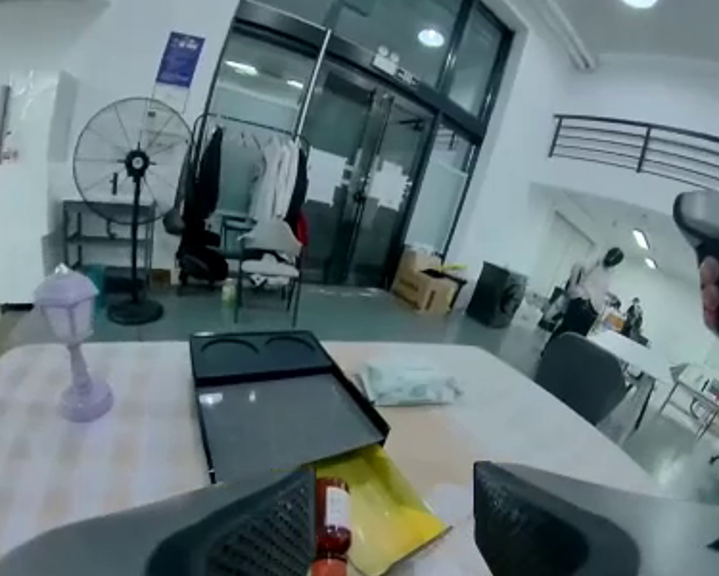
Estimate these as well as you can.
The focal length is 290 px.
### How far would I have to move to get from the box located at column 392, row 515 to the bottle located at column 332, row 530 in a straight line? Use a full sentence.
The estimated distance from the bottle located at column 332, row 530 to the box located at column 392, row 515 is 3.5 inches.

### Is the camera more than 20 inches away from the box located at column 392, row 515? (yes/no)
No.

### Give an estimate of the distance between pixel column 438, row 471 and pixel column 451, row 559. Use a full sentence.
Between pixel column 438, row 471 and pixel column 451, row 559, the distance is 4.9 inches.

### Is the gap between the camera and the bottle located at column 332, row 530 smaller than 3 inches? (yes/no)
No.

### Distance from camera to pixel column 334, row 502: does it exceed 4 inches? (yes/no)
Yes.

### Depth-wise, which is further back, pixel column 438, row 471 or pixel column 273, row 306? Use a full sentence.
From the camera's viewpoint, the farther of pixel column 438, row 471 and pixel column 273, row 306 is pixel column 273, row 306.

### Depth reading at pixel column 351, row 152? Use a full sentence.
The distance from the camera to pixel column 351, row 152 is 121.4 inches.

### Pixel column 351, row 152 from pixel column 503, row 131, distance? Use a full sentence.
In the real scene, pixel column 351, row 152 and pixel column 503, row 131 are separated by 85.8 inches, point to point.

